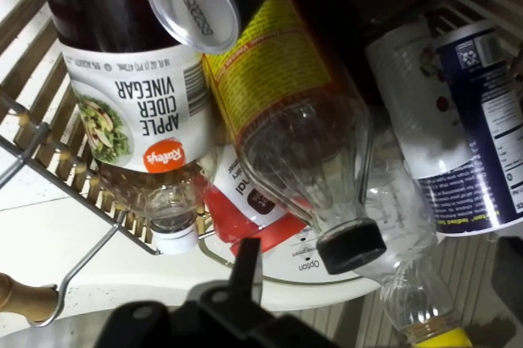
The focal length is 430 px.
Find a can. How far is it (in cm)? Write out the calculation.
Pixel: (487, 196)
Edges: (437, 40), (495, 229)
Apparent size = √((495 - 437)² + (229 - 40)²) = 198 px
True size ≈ 13.5 cm
Distance from the camera = focal length · true size / apparent size = 430 · 13.5 / 198 = 29.3 cm
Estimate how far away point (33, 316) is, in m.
0.257
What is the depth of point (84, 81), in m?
0.213
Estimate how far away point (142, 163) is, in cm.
23.4
